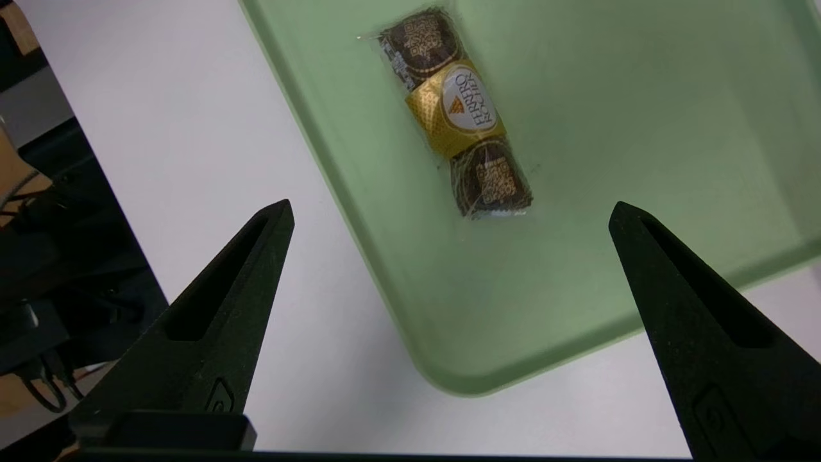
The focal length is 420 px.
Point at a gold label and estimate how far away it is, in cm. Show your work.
Pixel: (449, 103)
Endpoints: (435, 73), (470, 145)
Size in pixels = √((470 − 435)² + (145 − 73)²) = 80 px
Real size ≈ 4.1 cm
Depth = focal length × real size / size in pixels = 420 × 4.1 / 80 = 21.5 cm
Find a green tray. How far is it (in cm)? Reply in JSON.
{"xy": [654, 92], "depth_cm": 23.4}
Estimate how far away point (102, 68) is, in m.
0.274
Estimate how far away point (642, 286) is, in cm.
10.1
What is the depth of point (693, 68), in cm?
23.0
